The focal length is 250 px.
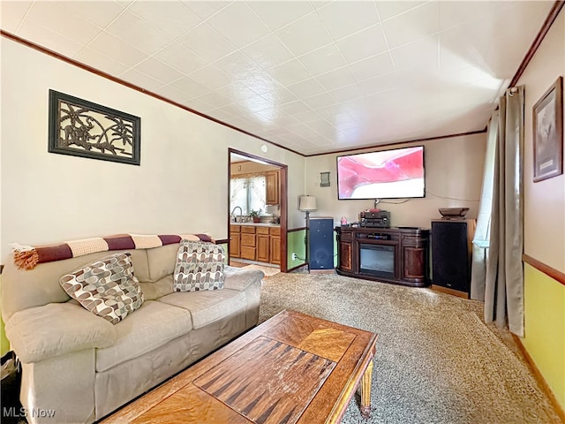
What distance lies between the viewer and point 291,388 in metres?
1.09

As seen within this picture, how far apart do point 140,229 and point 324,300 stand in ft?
7.59

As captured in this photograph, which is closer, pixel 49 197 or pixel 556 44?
pixel 556 44

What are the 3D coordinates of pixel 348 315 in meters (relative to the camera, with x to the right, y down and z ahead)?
(0.73, 1.14, 2.78)

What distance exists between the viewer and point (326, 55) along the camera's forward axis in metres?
1.96

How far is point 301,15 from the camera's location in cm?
156

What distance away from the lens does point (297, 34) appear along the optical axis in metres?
1.73

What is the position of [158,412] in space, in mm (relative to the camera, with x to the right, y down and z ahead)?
(-468, 758, 951)

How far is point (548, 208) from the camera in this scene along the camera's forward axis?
1.64m

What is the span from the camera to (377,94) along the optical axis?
2.59 m

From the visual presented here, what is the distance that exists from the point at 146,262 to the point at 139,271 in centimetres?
10

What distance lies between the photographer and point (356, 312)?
288cm

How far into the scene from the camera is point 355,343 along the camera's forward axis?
1455 millimetres

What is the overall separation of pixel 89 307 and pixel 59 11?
1.83 m

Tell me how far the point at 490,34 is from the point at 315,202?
3626mm

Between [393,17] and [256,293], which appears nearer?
[393,17]

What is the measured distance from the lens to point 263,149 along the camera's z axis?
4.22m

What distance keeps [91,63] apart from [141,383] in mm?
2462

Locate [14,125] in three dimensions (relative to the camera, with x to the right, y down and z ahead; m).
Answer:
(-1.90, -0.61, 1.79)

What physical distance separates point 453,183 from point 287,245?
2.94 meters
